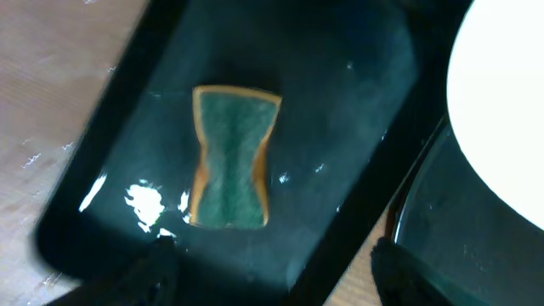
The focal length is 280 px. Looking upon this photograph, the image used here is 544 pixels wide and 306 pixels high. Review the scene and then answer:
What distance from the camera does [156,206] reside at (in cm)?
20.1

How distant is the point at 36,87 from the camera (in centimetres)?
17.2

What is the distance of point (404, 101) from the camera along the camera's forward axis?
0.22 metres

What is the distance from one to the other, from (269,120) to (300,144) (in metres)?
0.05

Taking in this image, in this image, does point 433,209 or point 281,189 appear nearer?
point 281,189

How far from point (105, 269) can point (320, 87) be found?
19.3 centimetres

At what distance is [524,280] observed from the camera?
28.7cm

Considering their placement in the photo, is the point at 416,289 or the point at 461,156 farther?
the point at 461,156

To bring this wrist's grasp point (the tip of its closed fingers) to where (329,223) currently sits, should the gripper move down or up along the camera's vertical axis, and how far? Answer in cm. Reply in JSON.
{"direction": "down", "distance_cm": 2.5}

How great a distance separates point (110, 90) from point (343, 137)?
0.525 ft

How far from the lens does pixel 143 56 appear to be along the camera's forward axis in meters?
0.17

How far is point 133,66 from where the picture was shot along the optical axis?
6.32 inches

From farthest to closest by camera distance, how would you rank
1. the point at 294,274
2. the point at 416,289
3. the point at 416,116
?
the point at 294,274
the point at 416,116
the point at 416,289

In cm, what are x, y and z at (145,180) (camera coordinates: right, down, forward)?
(-9.1, 1.9, 19.5)

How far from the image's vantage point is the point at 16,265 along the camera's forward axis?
0.629ft

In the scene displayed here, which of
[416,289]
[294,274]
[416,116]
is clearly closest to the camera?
[416,289]

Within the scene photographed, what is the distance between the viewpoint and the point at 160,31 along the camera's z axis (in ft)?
0.56

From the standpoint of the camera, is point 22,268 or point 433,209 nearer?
point 22,268

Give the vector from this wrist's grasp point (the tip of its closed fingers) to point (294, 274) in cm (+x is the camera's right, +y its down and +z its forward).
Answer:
(1.8, 6.9, 13.8)

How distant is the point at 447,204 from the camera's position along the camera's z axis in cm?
24.8

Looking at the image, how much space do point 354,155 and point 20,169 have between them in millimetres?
235

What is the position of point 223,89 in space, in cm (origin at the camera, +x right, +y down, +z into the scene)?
(-3.1, -3.9, 16.8)

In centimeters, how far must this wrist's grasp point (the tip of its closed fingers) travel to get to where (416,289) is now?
4.5

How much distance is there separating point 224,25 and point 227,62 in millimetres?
24

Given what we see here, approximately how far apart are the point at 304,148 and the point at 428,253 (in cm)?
16.1

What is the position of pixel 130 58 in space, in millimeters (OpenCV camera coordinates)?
(-80, -53, 153)

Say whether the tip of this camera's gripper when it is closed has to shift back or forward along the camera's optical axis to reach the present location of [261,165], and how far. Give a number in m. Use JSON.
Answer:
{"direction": "forward", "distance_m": 0.087}
